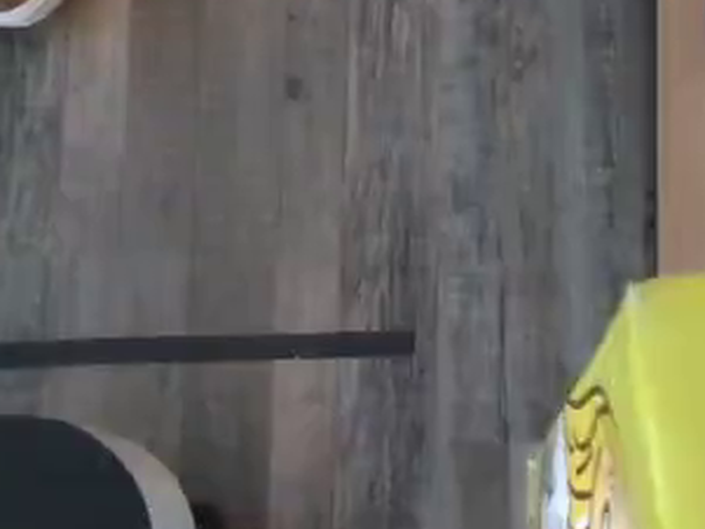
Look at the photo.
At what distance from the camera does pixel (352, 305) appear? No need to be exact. Its depth is about 106 cm.
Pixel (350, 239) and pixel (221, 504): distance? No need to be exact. Around 21 cm.
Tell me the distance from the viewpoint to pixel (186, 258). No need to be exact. Close to 108 cm.
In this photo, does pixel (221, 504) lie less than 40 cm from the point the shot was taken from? no
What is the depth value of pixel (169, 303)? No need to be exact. Pixel (169, 303) sits about 107 cm away.
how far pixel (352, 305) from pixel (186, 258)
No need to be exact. The distance is about 13 cm.
